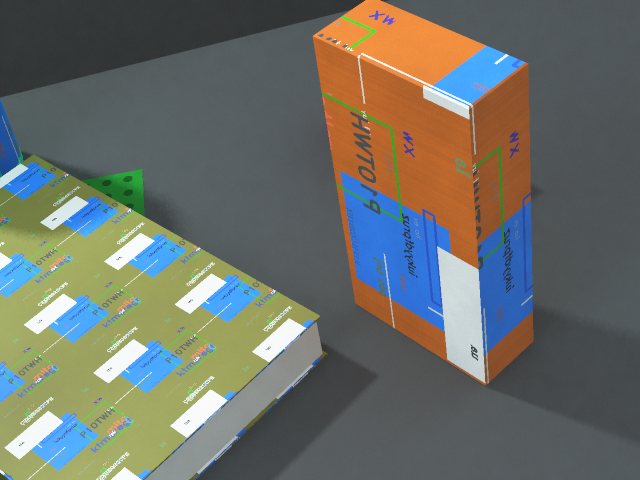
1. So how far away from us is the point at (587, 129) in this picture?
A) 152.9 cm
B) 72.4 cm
B) 72.4 cm
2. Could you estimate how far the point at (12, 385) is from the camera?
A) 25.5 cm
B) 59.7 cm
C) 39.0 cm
B) 59.7 cm
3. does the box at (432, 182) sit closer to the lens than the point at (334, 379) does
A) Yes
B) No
A) Yes
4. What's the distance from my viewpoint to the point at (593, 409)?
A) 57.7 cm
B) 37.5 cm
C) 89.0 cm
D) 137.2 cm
A) 57.7 cm
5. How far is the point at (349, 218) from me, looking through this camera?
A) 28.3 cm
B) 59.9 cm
B) 59.9 cm
